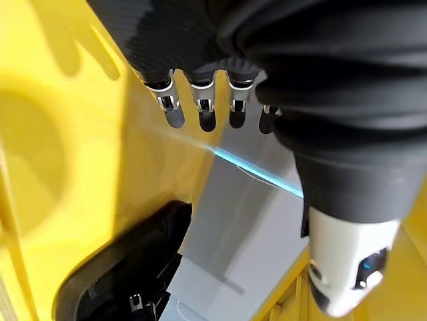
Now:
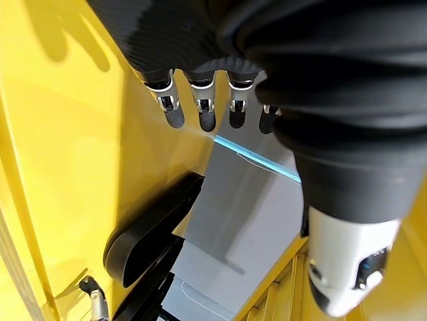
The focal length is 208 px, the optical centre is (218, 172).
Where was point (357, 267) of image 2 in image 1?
on the gripper
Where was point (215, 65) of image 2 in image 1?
on the gripper
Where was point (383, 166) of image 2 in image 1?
on the gripper
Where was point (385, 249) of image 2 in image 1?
on the gripper
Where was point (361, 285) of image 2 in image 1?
on the gripper
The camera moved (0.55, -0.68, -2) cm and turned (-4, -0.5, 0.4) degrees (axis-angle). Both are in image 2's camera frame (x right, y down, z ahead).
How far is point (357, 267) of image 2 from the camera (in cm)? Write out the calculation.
Same point in image 1: it moves with the camera, so can't triangulate
Estimated depth ≈ 6.7 cm
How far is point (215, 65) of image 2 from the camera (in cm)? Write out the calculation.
Same point in image 1: it moves with the camera, so can't triangulate
Estimated depth ≈ 9.2 cm
